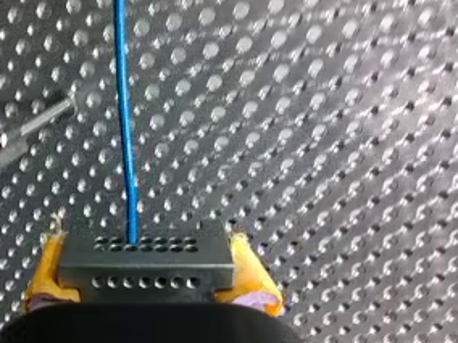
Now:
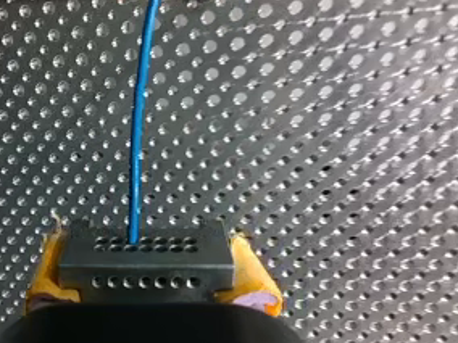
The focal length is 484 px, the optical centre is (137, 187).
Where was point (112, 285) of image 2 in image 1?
moved
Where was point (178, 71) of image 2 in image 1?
[49, 183]
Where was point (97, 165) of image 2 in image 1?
out of view
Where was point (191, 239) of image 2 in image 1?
on the gripper
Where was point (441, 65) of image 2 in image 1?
[307, 174]
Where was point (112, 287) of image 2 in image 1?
moved
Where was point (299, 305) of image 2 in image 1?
out of view
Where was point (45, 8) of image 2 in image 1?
out of view
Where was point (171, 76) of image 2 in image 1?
[43, 188]
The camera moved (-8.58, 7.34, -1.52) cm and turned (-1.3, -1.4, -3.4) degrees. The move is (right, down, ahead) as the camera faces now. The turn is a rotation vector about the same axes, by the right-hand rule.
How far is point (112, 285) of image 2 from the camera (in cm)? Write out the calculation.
Match in image 1: it moved, so can't triangulate
Depth ≈ 11.4 cm
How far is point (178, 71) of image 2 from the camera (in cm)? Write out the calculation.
Match in image 1: (49, 183)
Lens distortion: small
Without the rotation = (49, 183) rotated by (1.3, 1.4, 3.4) degrees = (62, 167)
Parallax in x = 62 − 178 = -116 px
Pixels from centre = 62 − 137 = -75 px
Depth = (focal length × move right − pixels from centre × move ahead) / parallax = (484 × (-8.58) − (-75) × (-1.52)) / (-116) = (-4152.72 − 114) / (-116) = -4266.72 / (-116) = 36.8 cm
